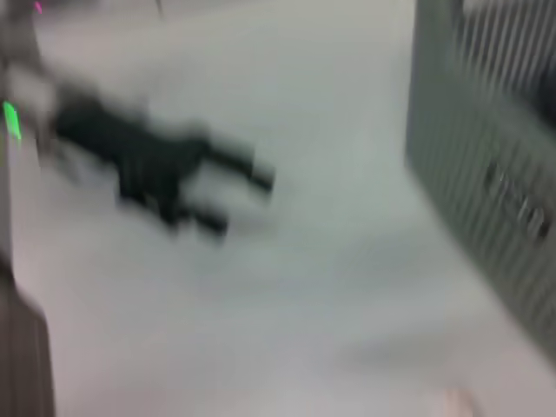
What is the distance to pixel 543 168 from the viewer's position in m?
0.28

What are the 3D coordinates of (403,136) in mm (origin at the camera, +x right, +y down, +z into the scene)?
(117, -72, 513)

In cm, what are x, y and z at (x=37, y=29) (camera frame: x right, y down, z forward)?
(-31.5, -23.1, 68.1)

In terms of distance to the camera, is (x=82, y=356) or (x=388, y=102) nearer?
(x=82, y=356)

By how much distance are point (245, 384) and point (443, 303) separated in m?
0.16

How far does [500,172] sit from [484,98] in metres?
0.05

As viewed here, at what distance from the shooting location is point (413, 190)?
46.6 centimetres

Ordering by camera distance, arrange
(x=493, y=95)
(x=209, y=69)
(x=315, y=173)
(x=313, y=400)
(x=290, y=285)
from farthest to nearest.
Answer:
(x=209, y=69) → (x=315, y=173) → (x=290, y=285) → (x=313, y=400) → (x=493, y=95)

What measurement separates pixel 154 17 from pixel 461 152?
0.51 meters

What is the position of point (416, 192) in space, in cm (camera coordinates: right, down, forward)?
(11.7, -1.6, 46.4)

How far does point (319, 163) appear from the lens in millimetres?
500

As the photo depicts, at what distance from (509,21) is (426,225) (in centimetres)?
18.6

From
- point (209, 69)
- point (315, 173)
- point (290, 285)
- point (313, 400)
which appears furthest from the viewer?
point (209, 69)

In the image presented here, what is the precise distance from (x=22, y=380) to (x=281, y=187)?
3.218 feet

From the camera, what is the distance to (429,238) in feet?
1.42

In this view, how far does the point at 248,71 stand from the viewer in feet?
2.00

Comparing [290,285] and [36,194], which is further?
[36,194]

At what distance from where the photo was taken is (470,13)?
0.43 metres

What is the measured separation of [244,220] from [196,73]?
24.0 centimetres

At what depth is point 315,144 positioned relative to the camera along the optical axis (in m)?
0.52

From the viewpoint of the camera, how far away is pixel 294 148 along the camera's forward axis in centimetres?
51.7

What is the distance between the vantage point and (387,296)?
1.311 ft
